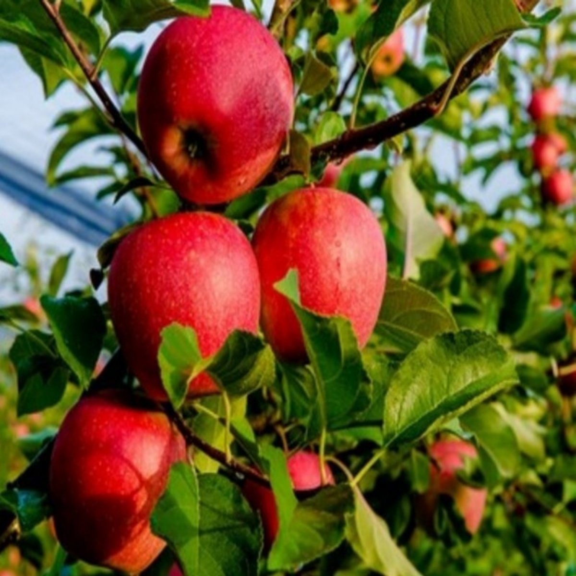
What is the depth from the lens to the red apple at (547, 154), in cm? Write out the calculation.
Opposite edges: (545, 135), (545, 173)
Physical span across the line of sight ≈ 9.4 cm
Span in pixels = 173 − 135 = 38 px
Focal length ≈ 1050 px
Depth = focal length × physical span ÷ span in pixels = 1050 × 9.4 ÷ 38 = 259.7 cm
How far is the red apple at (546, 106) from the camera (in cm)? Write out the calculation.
Opposite edges: (539, 87), (539, 122)
Physical span across the line of sight ≈ 9.1 cm
Span in pixels = 122 − 87 = 35 px
Depth = focal length × physical span ÷ span in pixels = 1050 × 9.1 ÷ 35 = 273.0 cm
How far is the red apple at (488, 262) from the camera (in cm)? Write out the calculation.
Opposite edges: (503, 239), (474, 273)
Physical span across the line of sight ≈ 7.8 cm
Span in pixels = √((503 − 474)² + (273 − 239)²) = 45 px
Depth = focal length × physical span ÷ span in pixels = 1050 × 7.8 ÷ 45 = 182.0 cm
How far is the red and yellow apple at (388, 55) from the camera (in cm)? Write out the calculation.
Opposite edges: (404, 34), (372, 74)
Physical span across the line of sight ≈ 7.3 cm
Span in pixels = √((404 − 372)² + (74 − 34)²) = 51 px
Depth = focal length × physical span ÷ span in pixels = 1050 × 7.3 ÷ 51 = 150.3 cm
